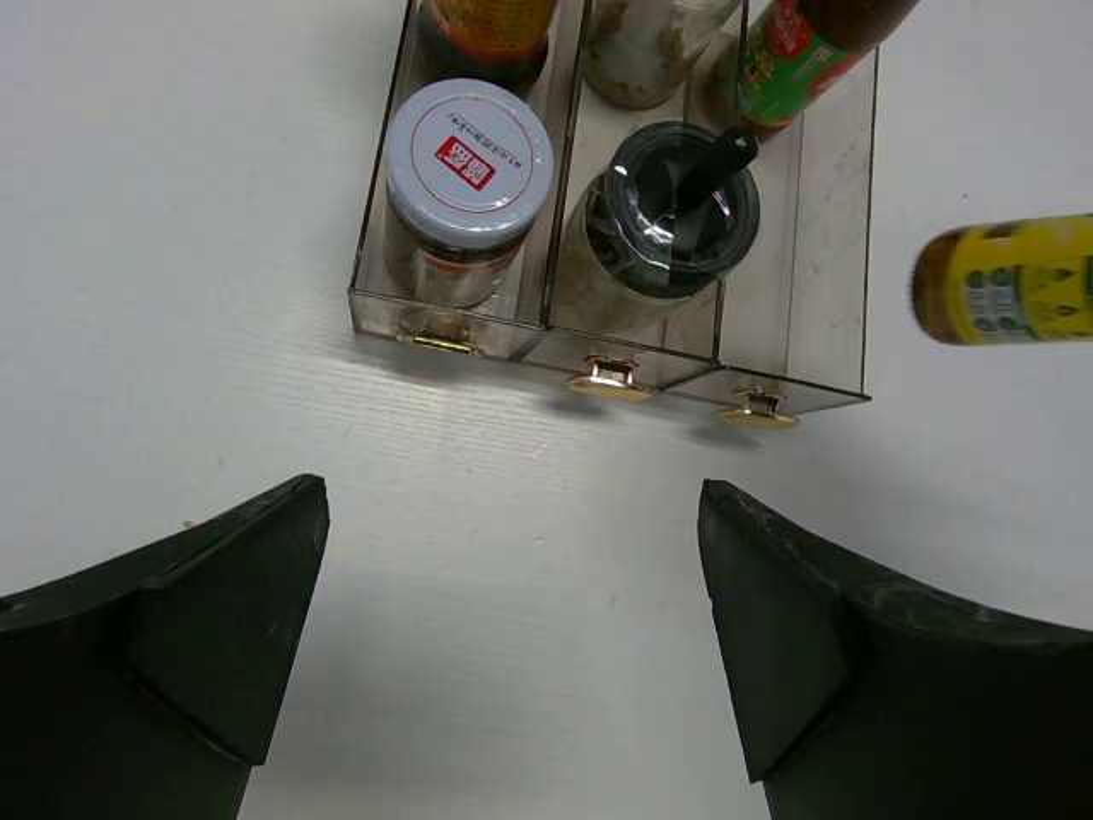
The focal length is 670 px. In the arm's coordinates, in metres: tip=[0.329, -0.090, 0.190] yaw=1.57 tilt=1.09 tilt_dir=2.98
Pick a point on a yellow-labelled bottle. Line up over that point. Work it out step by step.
Yellow-labelled bottle: at (1003, 282)
Spot straight below the gripper: (417, 517)
Offset right in the image ≈ 0.172 m
Offset up in the image ≈ 0.074 m
Image right, in the arm's axes = (cos(yaw), sin(yaw)) = (cos(1.57), sin(1.57)) = (0.001, 1.000)
Image up, in the arm's axes = (-sin(yaw), cos(yaw)) = (-1.000, 0.001)
Move = offset right × image right + offset up × image up = 0.172 × (0.001, 1.000) + 0.074 × (-1.000, 0.001) = (-0.074, 0.172) m
Goal = tip + move = (0.329, -0.090) + (-0.074, 0.172) = (0.255, 0.082) m
Distance to move = √((-0.074)² + 0.172²) = 0.187 m
Lined up already (within 0.02 m)? 0.187 ≥ 0.02, so no
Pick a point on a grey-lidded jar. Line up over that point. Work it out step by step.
Grey-lidded jar: at (636, 257)
Spot straight below the gripper: (417, 517)
Offset right in the image ≈ 0.060 m
Offset up in the image ≈ 0.089 m
Image right, in the arm's axes = (cos(yaw), sin(yaw)) = (cos(1.57), sin(1.57)) = (0.001, 1.000)
Image up, in the arm's axes = (-sin(yaw), cos(yaw)) = (-1.000, 0.001)
Move = offset right × image right + offset up × image up = 0.060 × (0.001, 1.000) + 0.089 × (-1.000, 0.001) = (-0.089, 0.060) m
Goal = tip + move = (0.329, -0.090) + (-0.089, 0.060) = (0.240, -0.030) m
Distance to move = √((-0.089)² + 0.060²) = 0.107 m
Lined up already (within 0.02 m)? 0.107 ≥ 0.02, so no
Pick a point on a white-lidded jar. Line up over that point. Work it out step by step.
White-lidded jar: at (468, 146)
Spot straight below the gripper: (417, 517)
Offset right in the image ≈ 0.001 m
Offset up in the image ≈ 0.129 m
Image right, in the arm's axes = (cos(yaw), sin(yaw)) = (cos(1.57), sin(1.57)) = (0.001, 1.000)
Image up, in the arm's axes = (-sin(yaw), cos(yaw)) = (-1.000, 0.001)
Move = offset right × image right + offset up × image up = 0.001 × (0.001, 1.000) + 0.129 × (-1.000, 0.001) = (-0.129, 0.001) m
Goal = tip + move = (0.329, -0.090) + (-0.129, 0.001) = (0.200, -0.089) m
Distance to move = √((-0.129)² + 0.001²) = 0.129 m
Lined up already (within 0.02 m)? 0.129 ≥ 0.02, so no
